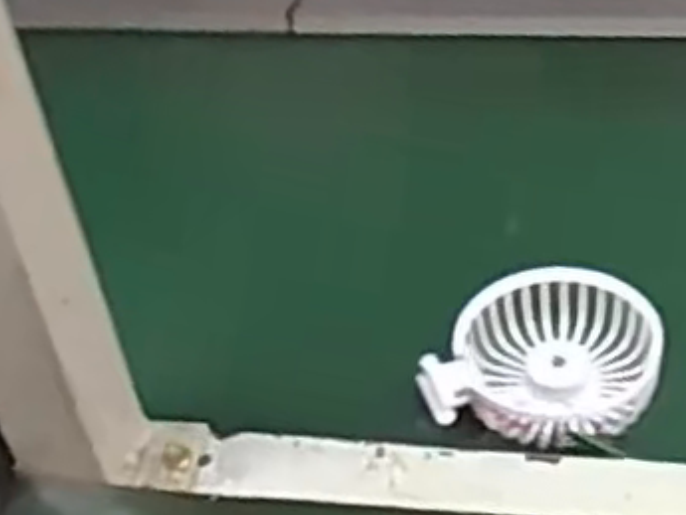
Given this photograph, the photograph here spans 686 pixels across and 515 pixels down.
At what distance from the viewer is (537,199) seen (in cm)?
86.0

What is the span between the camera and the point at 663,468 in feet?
1.713

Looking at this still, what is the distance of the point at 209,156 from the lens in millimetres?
846

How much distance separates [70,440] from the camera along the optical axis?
536mm

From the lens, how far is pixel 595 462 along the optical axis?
0.531 m

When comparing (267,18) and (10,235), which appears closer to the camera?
(10,235)

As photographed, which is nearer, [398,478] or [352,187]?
[398,478]

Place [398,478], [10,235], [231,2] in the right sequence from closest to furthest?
[10,235]
[398,478]
[231,2]

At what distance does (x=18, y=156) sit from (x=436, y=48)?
1.510 feet

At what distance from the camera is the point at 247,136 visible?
2.798 ft

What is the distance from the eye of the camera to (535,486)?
20.49 inches

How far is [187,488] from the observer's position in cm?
54.5

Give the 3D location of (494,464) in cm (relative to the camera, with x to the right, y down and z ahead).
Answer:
(6.3, 8.6, 53.7)

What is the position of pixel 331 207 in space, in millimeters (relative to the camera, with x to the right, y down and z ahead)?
(-8, -34, 886)

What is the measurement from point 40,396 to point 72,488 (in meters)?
0.051

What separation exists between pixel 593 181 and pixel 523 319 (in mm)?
294

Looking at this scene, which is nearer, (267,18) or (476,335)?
(476,335)

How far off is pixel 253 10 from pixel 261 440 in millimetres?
359

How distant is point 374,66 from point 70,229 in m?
0.404

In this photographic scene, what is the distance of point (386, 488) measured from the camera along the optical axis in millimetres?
533

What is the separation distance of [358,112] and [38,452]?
39.7 cm

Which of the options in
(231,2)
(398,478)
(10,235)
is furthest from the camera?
(231,2)

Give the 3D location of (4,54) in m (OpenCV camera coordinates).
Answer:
(-0.115, -0.070, 0.449)
